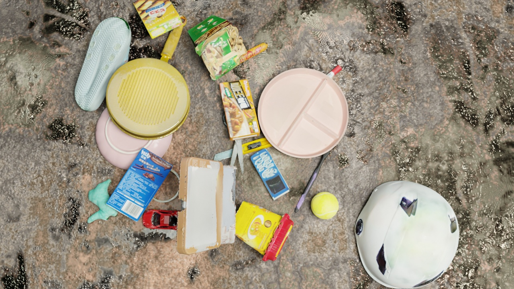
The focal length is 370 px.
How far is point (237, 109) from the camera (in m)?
0.913
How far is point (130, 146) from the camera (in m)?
0.896
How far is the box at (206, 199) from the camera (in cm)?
78.3
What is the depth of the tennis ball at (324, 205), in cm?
88.9
